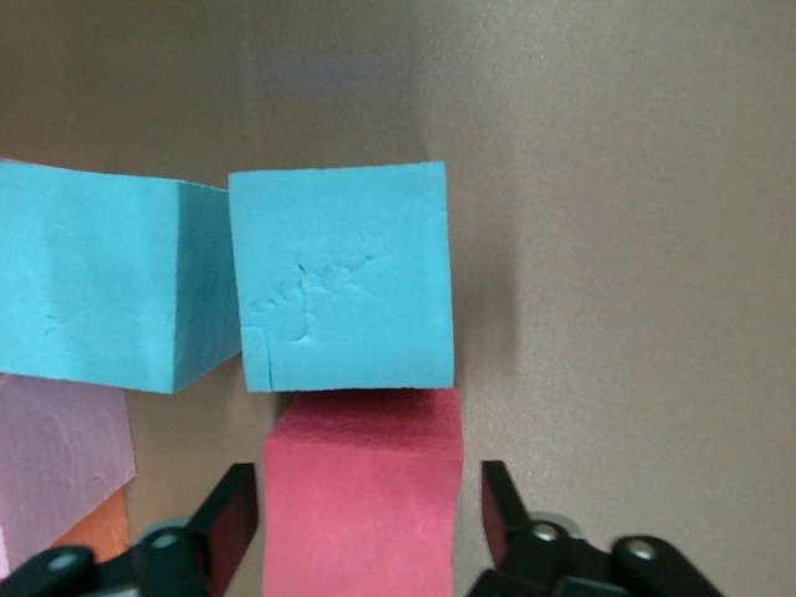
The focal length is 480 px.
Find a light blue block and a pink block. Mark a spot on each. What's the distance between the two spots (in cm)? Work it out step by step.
Light blue block: at (343, 260), depth: about 13.0 cm
Pink block: at (363, 463), depth: about 13.8 cm
Gap in the image plane: about 5.8 cm
Depth gap = 13.8 - 13.0 = 0.8 cm
Distance = sqrt(gap in the image plane^2 + depth gap^2) = sqrt(5.8^2 + 0.8^2) = 5.9 cm
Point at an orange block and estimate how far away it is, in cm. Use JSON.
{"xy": [103, 531], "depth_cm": 19.4}
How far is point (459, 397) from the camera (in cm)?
19.4
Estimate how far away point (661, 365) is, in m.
0.19
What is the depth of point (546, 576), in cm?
9.2
